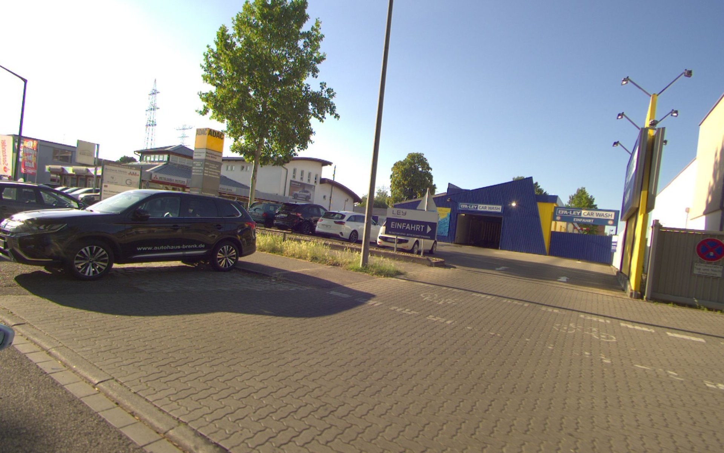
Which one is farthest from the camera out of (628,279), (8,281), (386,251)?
(386,251)

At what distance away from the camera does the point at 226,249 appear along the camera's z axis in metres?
8.52

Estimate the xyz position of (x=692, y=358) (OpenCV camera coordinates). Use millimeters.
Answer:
(4705, 1677, 5329)

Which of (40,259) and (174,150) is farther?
(174,150)

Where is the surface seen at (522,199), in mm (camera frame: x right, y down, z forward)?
(11656, -2657, 27324)

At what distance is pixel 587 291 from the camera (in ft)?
35.3

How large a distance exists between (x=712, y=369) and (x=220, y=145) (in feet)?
74.1

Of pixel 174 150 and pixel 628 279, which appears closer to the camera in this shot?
pixel 628 279

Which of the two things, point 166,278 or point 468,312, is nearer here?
point 468,312

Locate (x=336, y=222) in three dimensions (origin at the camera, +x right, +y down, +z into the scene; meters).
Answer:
(-1.22, -0.62, 17.03)

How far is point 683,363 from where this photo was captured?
16.5ft

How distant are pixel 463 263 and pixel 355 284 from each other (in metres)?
7.99

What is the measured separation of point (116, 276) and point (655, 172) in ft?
46.4

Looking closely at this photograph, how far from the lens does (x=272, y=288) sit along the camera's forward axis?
729 centimetres

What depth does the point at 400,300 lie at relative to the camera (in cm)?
727

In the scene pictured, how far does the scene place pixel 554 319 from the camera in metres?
6.84

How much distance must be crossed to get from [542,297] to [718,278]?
15.5 ft

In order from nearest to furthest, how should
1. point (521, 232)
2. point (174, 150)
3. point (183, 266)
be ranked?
1. point (183, 266)
2. point (521, 232)
3. point (174, 150)

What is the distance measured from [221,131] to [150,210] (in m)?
15.8

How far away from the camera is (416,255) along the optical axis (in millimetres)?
14701

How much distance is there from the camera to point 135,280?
6.88 m

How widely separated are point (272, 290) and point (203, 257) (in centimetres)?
200

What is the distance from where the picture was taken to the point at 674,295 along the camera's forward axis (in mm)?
9974
